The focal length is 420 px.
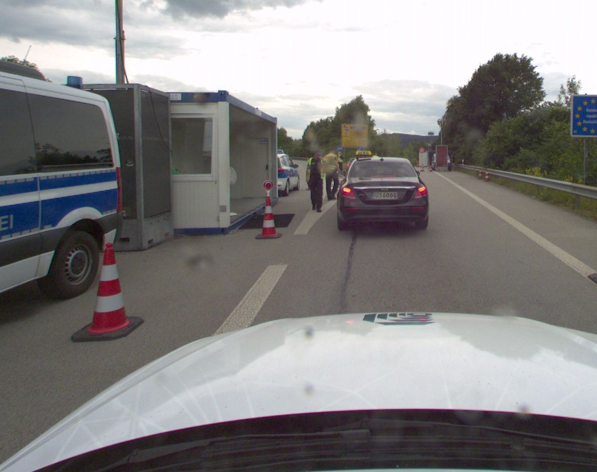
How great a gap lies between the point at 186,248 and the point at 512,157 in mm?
21503

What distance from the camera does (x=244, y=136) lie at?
14547 millimetres

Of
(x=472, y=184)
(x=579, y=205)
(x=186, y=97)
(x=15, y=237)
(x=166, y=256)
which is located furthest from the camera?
(x=472, y=184)

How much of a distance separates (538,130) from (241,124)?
1828cm

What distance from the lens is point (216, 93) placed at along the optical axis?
27.8 ft

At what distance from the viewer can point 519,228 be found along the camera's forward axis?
26.0 ft

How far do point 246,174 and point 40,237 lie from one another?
10.3 meters

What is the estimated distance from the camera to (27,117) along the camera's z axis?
17.1 ft

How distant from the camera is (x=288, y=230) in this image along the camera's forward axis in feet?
28.9

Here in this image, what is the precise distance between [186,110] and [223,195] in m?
1.80

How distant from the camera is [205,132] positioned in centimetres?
1456

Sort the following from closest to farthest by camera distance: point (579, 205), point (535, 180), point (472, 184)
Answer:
1. point (579, 205)
2. point (535, 180)
3. point (472, 184)

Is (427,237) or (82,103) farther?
(427,237)

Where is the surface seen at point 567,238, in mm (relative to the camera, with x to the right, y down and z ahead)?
(4778, 134, 6896)

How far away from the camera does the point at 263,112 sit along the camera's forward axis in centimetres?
1186

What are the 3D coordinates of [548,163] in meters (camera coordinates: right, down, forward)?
(12.15, -3.25, 18.50)

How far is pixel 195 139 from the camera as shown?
13.9 meters

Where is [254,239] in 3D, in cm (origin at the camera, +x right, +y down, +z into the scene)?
(-73, 4, 815)

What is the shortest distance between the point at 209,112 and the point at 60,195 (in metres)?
4.15

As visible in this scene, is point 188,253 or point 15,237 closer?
point 15,237

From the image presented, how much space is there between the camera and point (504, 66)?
37.8 metres

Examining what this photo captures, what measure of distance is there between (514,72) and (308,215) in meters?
37.4

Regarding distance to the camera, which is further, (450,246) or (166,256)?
(166,256)
